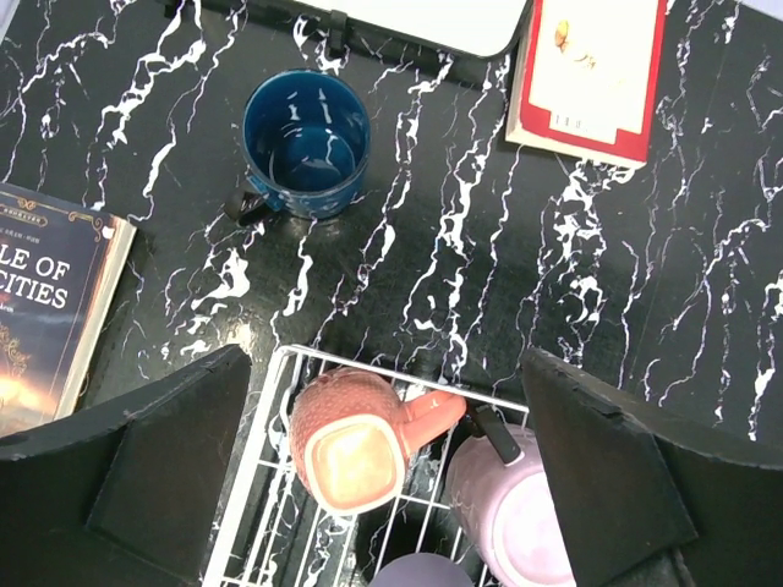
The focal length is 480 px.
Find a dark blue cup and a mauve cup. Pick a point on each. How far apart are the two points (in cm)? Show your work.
Dark blue cup: at (306, 125), depth ~ 38.0 cm
Mauve cup: at (502, 502), depth ~ 27.0 cm
Gap across the image ~ 28.6 cm
Depth gap = 38.0 - 27.0 = 11.0 cm
Total distance = sqrt(gap across the image**2 + depth gap**2) = sqrt(28.6**2 + 11.0**2) = 30.6 cm
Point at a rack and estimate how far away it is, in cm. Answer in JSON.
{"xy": [278, 541], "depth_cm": 37.9}
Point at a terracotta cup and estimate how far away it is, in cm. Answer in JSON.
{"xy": [355, 434], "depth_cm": 24.5}
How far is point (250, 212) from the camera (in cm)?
36.4
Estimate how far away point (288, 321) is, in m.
0.390
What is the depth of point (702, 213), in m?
0.438
